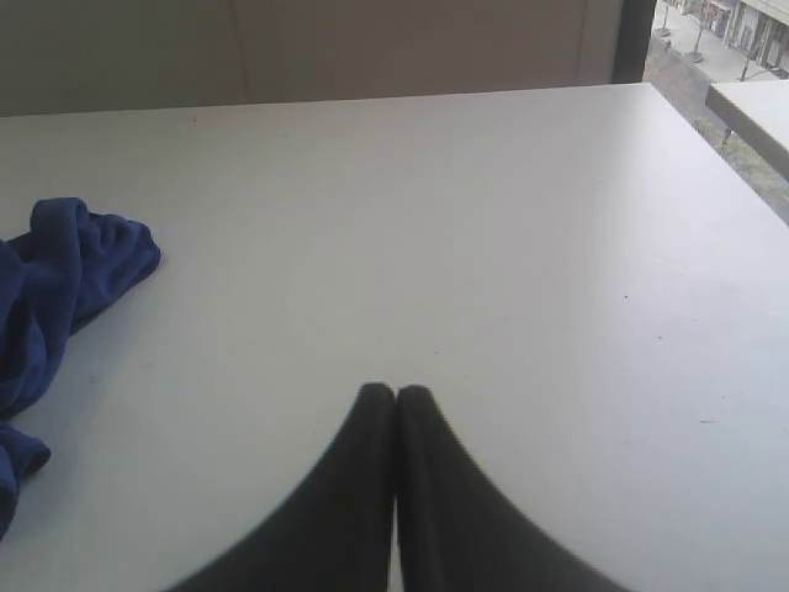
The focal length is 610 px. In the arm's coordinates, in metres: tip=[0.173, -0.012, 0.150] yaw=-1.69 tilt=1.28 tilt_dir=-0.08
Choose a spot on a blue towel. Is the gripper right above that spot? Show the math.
Blue towel: pixel (62, 285)
Spot straight below the gripper: below the picture
Gap right in the picture ≈ -0.215 m
Gap up in the picture ≈ 0.220 m
Picture right, in the arm's axes = (cos(yaw), sin(yaw)) = (cos(-1.69), sin(-1.69)) = (-0.119, -0.993)
Picture up, in the arm's axes = (-sin(yaw), cos(yaw)) = (0.993, -0.119)
Move = gap right × picture right + gap up × picture up = -0.215 × (-0.119, -0.993) + 0.220 × (0.993, -0.119) = (0.244, 0.187) m
Target = tip + move = (0.173, -0.012) + (0.244, 0.187) = (0.417, 0.175) m
Distance to move = √(0.244² + 0.187²) = 0.307 m
Lined up (within 0.02 m)? 0.307 ≥ 0.02, so no
